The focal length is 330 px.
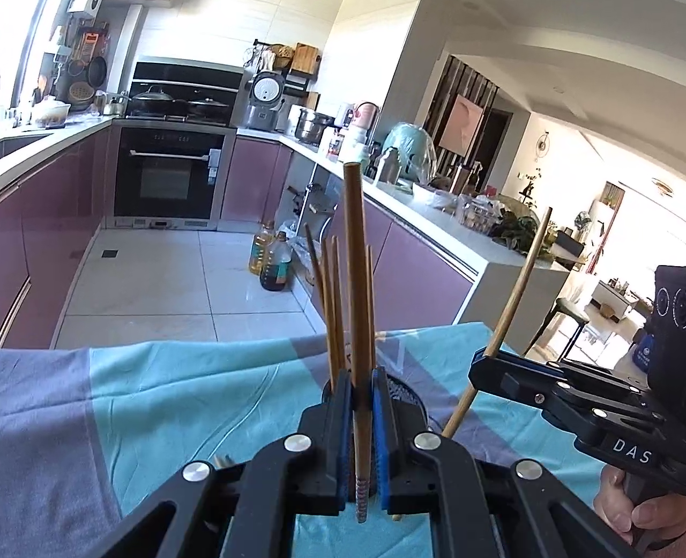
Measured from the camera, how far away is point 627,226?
3.676 metres

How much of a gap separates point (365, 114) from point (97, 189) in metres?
1.784

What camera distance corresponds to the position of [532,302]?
99.6 cm

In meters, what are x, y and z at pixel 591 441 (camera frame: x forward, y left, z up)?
(0.089, -0.096, -0.063)

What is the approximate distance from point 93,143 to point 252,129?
115.0 cm

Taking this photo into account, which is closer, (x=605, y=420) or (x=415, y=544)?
(x=605, y=420)

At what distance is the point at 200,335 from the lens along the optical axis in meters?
1.414

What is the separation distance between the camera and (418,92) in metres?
1.744

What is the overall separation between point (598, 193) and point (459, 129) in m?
3.108

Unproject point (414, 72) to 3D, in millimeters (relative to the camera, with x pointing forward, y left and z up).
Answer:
(1655, -408, 1236)

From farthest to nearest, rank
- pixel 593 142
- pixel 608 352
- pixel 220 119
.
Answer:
pixel 593 142, pixel 608 352, pixel 220 119

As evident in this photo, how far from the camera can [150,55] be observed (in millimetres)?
1824

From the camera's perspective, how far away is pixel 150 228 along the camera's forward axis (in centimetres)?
213.1

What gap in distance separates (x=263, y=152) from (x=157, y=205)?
86.1cm

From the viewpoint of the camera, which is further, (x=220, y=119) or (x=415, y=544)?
(x=220, y=119)

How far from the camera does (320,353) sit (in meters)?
0.412

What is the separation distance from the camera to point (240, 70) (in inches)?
85.87

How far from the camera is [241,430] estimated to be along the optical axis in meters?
0.281

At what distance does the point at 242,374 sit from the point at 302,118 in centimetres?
209.5

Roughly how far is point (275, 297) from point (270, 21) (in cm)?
230.8

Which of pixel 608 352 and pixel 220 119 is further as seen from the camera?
pixel 608 352

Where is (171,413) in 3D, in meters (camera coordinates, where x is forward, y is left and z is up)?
(0.265, 0.166, -0.126)

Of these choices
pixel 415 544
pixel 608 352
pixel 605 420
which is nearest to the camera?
pixel 605 420
